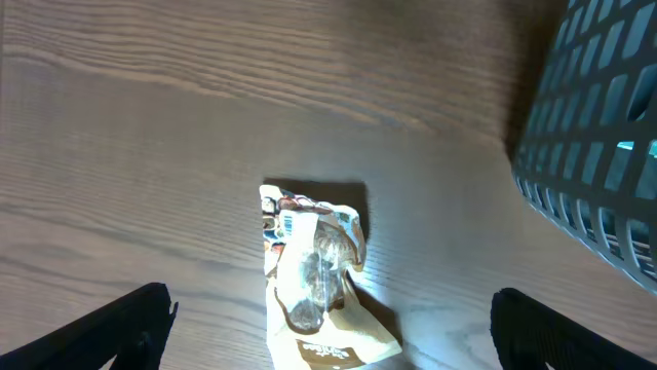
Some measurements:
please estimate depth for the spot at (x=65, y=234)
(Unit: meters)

Around 0.416 m.

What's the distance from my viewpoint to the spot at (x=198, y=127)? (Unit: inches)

Around 14.9 in.

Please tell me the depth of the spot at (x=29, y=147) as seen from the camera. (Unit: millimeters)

Estimated at 405 mm.

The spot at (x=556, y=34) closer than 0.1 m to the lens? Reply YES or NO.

NO

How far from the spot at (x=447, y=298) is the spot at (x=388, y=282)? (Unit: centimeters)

6.7 cm

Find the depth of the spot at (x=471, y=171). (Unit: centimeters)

Looks like 35.0 cm.

